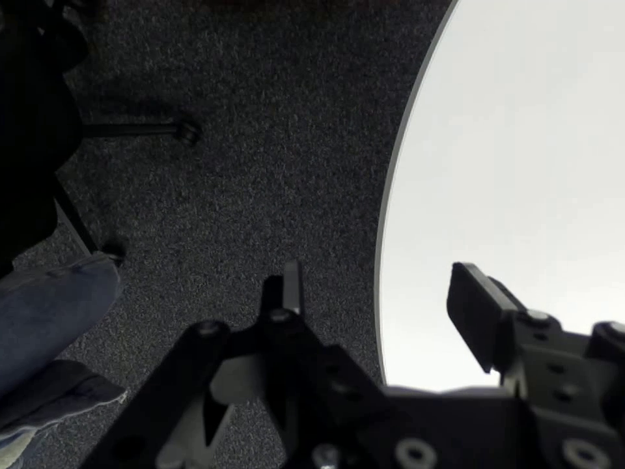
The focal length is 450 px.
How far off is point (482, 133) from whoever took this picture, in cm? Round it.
45
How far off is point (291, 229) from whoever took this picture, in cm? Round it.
120
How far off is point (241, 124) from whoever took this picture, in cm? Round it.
113
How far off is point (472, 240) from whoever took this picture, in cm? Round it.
47
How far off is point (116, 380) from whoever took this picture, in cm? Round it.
123
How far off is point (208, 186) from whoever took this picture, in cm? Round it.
115
